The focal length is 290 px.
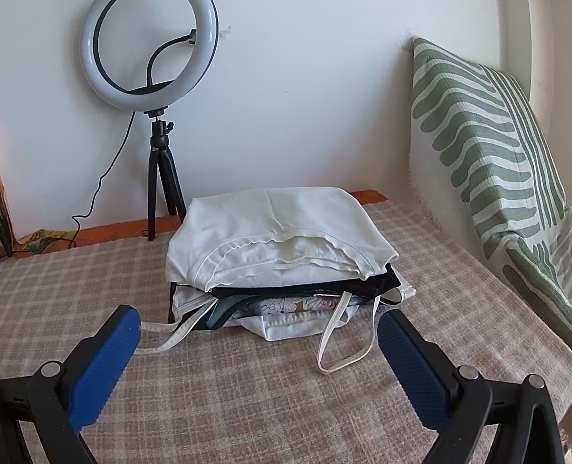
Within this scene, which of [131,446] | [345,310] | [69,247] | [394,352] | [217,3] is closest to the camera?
[394,352]

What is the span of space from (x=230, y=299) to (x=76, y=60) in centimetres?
48.3

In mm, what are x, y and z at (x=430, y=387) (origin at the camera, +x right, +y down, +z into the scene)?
(42, 44, 66)

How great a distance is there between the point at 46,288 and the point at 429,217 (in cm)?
74.7

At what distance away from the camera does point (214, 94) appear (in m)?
0.473

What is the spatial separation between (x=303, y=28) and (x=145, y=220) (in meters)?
0.502

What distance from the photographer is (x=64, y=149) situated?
40.6 centimetres

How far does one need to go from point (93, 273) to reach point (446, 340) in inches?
19.94

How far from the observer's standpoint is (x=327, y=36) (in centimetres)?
48.0

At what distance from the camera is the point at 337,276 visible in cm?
30.3

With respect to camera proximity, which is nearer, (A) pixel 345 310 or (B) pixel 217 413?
(B) pixel 217 413

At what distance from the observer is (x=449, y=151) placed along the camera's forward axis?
529 mm

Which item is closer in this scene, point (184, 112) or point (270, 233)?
point (270, 233)

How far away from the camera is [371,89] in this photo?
0.569 metres

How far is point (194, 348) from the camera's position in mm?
281

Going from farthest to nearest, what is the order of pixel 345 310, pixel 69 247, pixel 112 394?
pixel 69 247 > pixel 345 310 > pixel 112 394

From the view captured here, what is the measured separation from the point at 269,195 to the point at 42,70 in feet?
1.584

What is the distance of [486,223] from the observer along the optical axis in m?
0.469

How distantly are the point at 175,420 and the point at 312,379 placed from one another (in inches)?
5.41

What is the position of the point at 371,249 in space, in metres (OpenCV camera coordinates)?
(0.098, 0.020, 0.317)

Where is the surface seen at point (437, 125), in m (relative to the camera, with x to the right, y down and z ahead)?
(0.337, -0.227, 0.536)

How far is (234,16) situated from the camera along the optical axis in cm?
40.5

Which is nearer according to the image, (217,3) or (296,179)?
(217,3)
